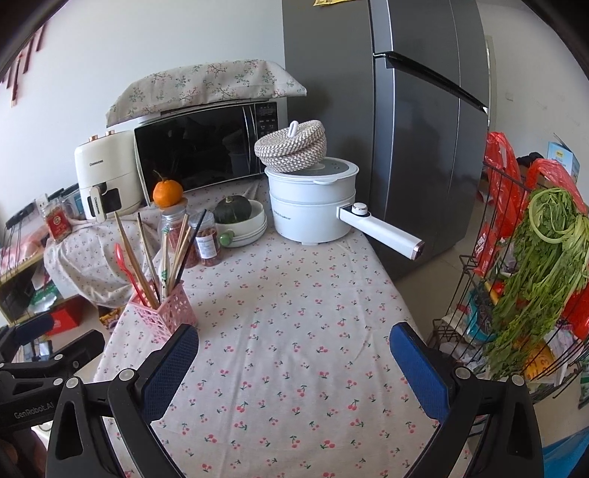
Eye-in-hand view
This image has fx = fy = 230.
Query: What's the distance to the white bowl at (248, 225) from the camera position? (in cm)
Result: The white bowl at (248, 225) sits about 55.2 centimeters away.
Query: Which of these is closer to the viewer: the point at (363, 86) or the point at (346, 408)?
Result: The point at (346, 408), it seems.
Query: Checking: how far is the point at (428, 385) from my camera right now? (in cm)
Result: Around 6.3 centimeters.
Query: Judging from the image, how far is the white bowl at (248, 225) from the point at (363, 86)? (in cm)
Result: 50.9 centimeters
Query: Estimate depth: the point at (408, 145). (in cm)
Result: 55.5 centimeters, roughly.
